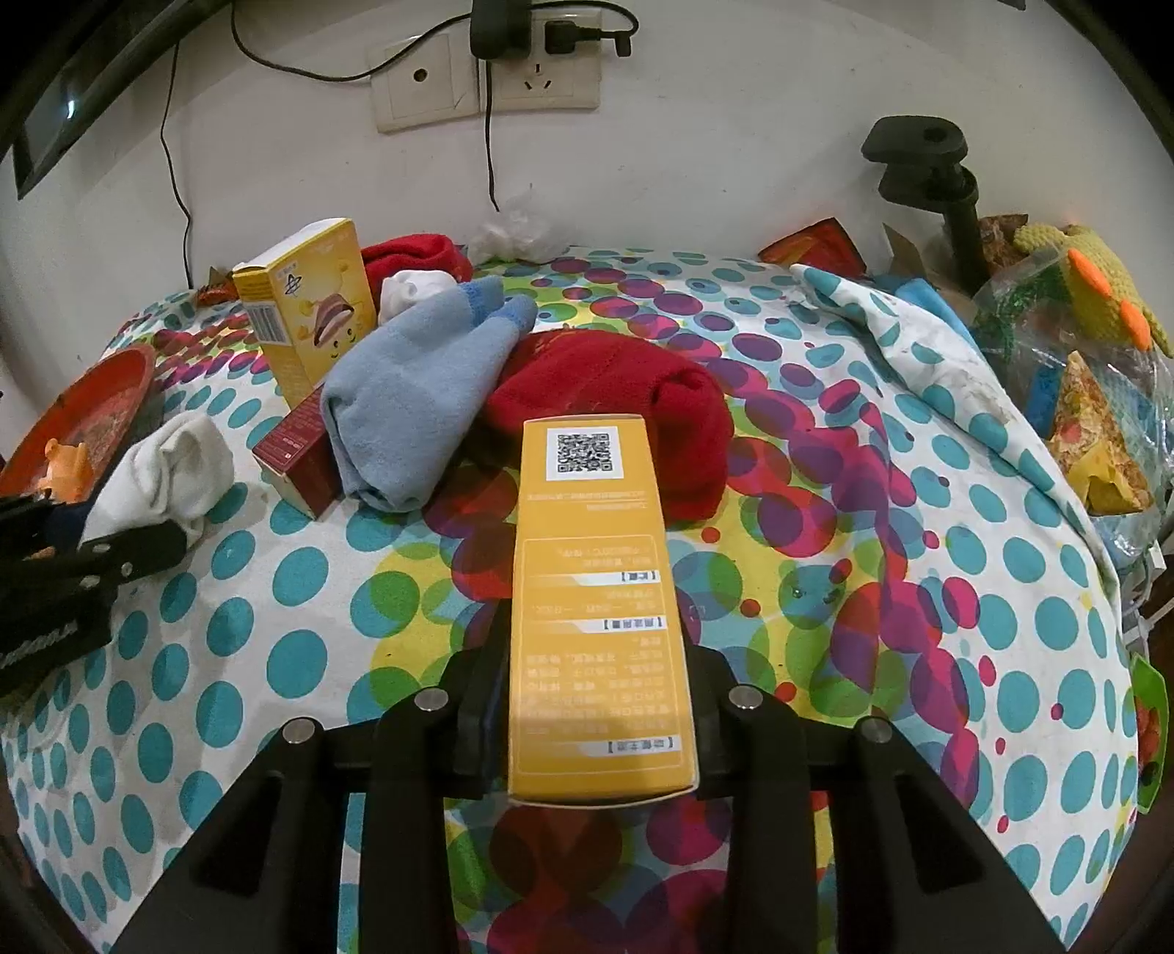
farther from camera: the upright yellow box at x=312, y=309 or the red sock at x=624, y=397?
The upright yellow box.
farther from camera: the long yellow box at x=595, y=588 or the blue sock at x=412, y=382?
The blue sock.
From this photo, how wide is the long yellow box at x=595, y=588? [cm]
About 3.0 centimetres.
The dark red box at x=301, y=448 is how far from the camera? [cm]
About 13.7 centimetres.
